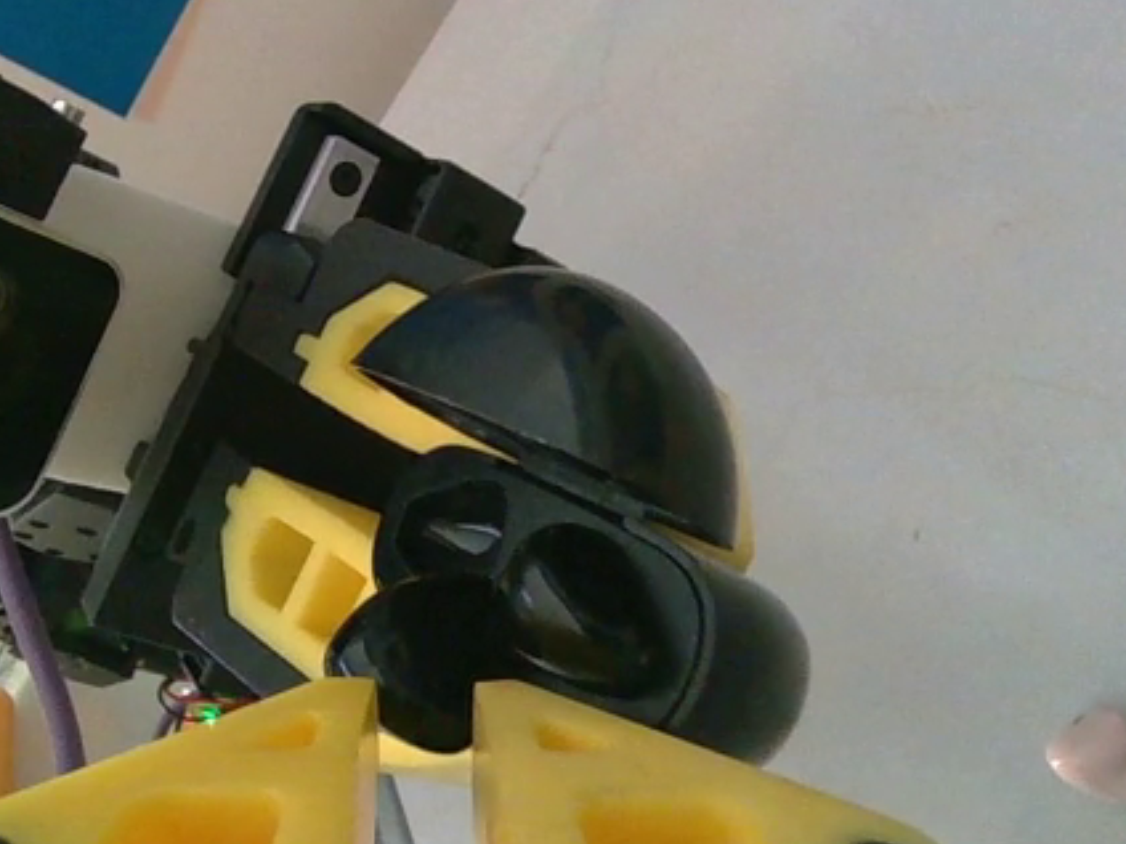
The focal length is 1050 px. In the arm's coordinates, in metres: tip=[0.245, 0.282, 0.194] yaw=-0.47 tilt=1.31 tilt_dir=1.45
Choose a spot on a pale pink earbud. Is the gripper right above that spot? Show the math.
Pale pink earbud: at (1100, 755)
Going straight down, the gripper lands at: (426, 725)
Gap right in the image ≈ -0.010 m (measured in the arm's xy plane; from this camera angle, the point appears right of the landing spot)
Gap up in the image ≈ 0.034 m (measured in the arm's xy plane; from this camera angle, the point appears below the landing spot)
Image right, in the arm's axes = (cos(yaw), sin(yaw)) = (cos(-0.47), sin(-0.47)) = (0.892, -0.453)
Image up, in the arm's axes = (-sin(yaw), cos(yaw)) = (0.453, 0.892)
Move = gap right * image right + gap up * image up = -0.010 * (0.892, -0.453) + 0.034 * (0.453, 0.892) = (0.006, 0.035) m
New position = tip + move = (0.245, 0.282) + (0.006, 0.035) = (0.251, 0.317) m
Distance to move = sqrt(0.006^2 + 0.035^2) = 0.036 m
Lined up (within 0.02 m)? 0.036 >= 0.02, so no
